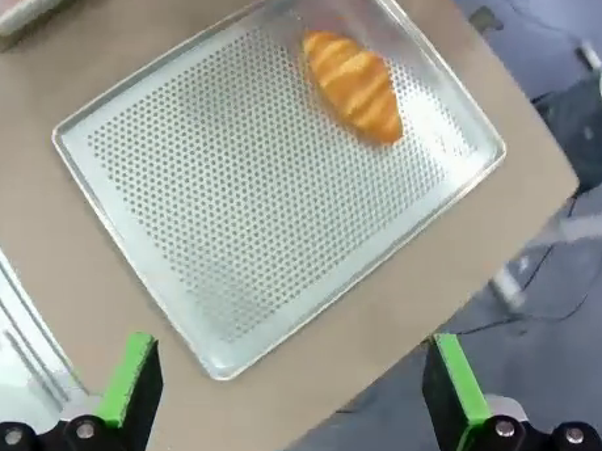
> How far does the point at <190, 310> lie from the point of view of this shot? No need to be exact.
The point at <190, 310> lies at roughly 45 cm from the camera.
> Would you say the point at <196, 367> sits under 100 cm away from the camera?
yes
> Give me the depth of the point at <213, 344>. No need to be exact.
The estimated depth of the point at <213, 344> from the camera is 45 cm.
> Which is farther from the spot the photo was taken from, the point at <223, 269> or the point at <588, 76>?
Between the point at <223, 269> and the point at <588, 76>, the object deeper in the scene is the point at <588, 76>.
